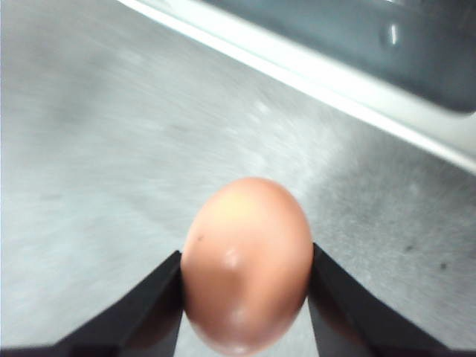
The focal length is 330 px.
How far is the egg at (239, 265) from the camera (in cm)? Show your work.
True size ≈ 4.0 cm
Endpoints: (181, 256), (308, 277)
Size in pixels = sqrt((308 - 181)^2 + (277 - 256)^2) = 129 px
Distance = focal length * true size / size in pixels = 330 * 4.0 / 129 = 10.2 cm
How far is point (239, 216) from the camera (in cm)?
10.1
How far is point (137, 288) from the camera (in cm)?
9.0
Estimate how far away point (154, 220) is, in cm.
25.7
